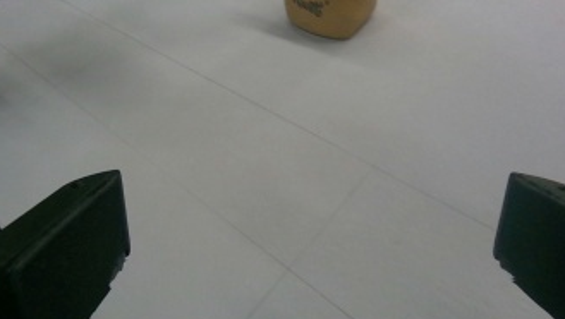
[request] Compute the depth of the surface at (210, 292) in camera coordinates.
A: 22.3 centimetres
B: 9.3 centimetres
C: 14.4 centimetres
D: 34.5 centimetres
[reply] A
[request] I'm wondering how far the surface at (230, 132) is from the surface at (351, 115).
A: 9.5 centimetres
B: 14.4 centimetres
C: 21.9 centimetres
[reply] A
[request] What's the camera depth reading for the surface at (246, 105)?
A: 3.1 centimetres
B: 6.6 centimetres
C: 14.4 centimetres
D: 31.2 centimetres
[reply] D
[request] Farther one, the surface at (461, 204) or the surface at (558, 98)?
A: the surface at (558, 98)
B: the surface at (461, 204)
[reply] A
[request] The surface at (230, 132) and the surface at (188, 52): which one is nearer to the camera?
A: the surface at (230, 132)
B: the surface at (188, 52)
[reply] A
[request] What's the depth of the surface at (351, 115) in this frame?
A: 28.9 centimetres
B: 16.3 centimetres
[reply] A
